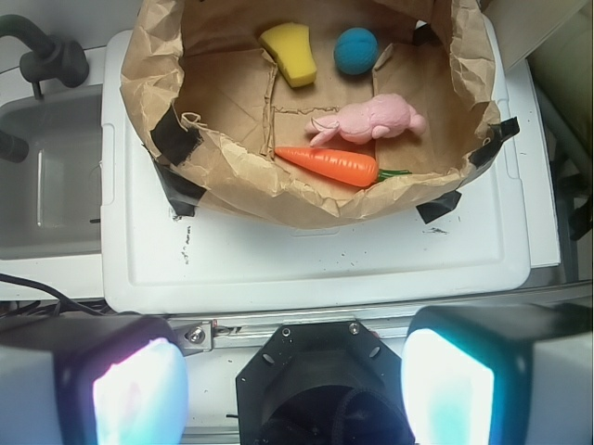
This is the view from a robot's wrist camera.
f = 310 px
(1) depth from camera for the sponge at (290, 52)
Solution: 11.0 inches
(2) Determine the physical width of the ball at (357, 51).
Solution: 1.7 inches
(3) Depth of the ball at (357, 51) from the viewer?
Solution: 10.7 inches
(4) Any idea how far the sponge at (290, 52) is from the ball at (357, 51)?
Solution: 2.4 inches
